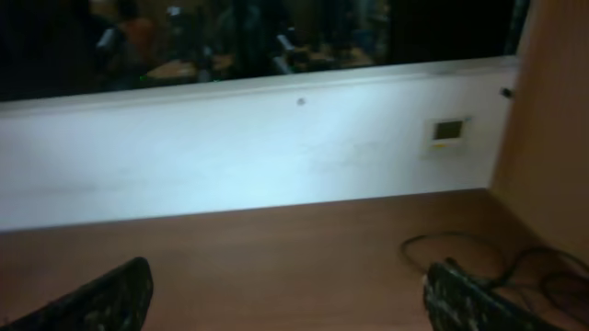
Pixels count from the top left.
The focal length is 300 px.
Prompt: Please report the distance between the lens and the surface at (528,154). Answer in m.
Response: roughly 0.789 meters

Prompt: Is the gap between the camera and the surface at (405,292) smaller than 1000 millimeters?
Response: yes

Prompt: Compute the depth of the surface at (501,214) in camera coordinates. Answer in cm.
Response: roughly 84.2 centimeters

